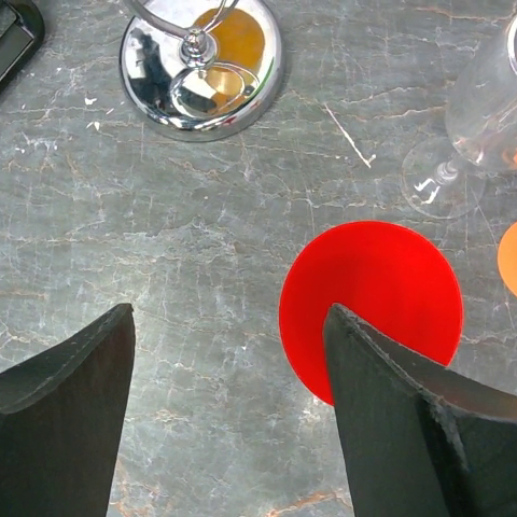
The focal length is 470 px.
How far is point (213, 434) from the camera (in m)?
0.365
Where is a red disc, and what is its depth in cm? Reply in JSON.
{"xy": [371, 266], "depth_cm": 21.9}
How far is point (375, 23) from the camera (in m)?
0.403
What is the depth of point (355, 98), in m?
0.395
